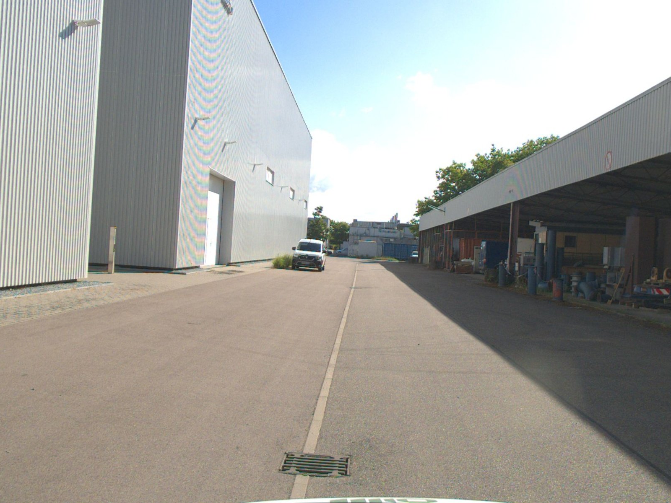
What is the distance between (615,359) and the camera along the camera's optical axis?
10.3 metres

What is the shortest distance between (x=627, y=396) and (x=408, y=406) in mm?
2518

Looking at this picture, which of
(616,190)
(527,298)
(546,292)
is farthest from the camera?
(616,190)

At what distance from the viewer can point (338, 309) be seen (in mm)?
16955

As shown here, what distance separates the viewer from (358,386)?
309 inches

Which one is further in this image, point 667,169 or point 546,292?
point 667,169

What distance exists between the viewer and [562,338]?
40.5ft

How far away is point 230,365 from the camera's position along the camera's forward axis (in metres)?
8.49

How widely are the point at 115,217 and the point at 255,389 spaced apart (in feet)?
67.6

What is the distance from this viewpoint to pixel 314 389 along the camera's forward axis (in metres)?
7.62

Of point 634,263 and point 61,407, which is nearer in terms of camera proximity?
point 61,407

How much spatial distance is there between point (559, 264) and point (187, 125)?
1649 cm

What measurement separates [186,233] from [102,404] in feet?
71.1

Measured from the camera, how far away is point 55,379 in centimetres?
690

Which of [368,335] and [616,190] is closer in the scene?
[368,335]

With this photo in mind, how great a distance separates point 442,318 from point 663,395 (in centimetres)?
814

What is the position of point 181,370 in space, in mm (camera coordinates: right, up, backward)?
(-1780, -1312, -7859)

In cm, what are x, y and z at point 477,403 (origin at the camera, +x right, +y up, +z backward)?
(145, -148, -689)

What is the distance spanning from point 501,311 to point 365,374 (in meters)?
10.2

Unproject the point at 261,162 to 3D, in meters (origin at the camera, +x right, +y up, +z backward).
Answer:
(-5.01, 5.75, -46.10)

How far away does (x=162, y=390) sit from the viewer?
6.90 m

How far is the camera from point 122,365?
26.0 ft

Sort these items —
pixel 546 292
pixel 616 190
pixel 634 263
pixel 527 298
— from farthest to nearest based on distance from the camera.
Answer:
1. pixel 616 190
2. pixel 546 292
3. pixel 527 298
4. pixel 634 263
